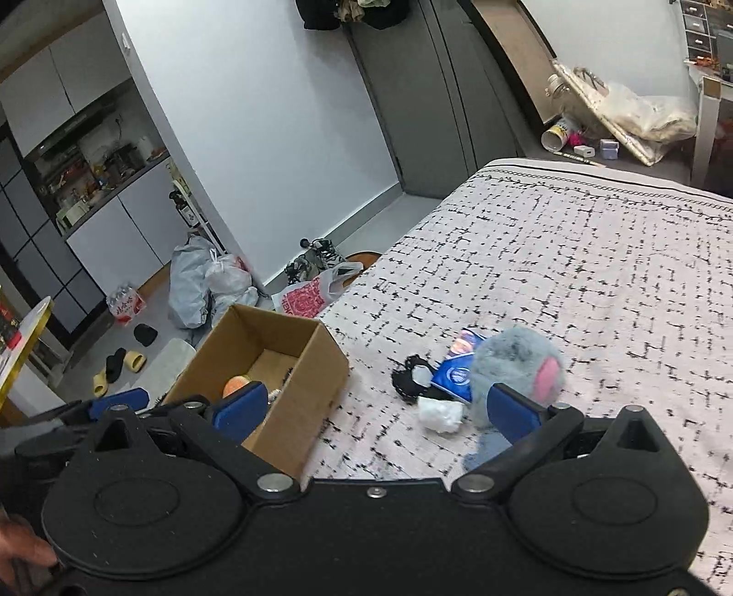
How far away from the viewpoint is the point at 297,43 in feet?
3.711

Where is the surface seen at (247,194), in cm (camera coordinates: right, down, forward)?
(-52.1, -43.6, 126.5)

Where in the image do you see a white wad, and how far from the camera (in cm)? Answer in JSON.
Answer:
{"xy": [439, 413], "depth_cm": 30.2}

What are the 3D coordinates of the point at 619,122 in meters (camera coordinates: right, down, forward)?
(0.584, -0.432, 0.580)

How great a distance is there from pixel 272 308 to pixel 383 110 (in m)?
1.092

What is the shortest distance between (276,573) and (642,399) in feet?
1.048

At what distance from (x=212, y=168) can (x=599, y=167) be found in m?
1.247

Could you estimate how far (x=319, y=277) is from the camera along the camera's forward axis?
4.239ft

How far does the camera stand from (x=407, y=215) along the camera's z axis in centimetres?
165.0

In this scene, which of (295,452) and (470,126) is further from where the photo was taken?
(470,126)

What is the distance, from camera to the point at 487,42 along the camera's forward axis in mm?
644

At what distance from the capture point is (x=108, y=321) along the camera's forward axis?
2.044m

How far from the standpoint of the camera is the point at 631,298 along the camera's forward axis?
1.083 ft

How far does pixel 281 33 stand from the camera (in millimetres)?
1066

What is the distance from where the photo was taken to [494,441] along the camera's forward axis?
10.95 inches

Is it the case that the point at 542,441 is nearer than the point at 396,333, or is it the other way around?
the point at 542,441

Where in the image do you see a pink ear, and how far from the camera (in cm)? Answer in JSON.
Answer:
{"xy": [548, 373], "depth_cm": 27.2}

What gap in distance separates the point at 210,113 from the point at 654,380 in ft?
4.686

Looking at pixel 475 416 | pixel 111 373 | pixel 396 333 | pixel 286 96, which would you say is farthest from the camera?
pixel 111 373
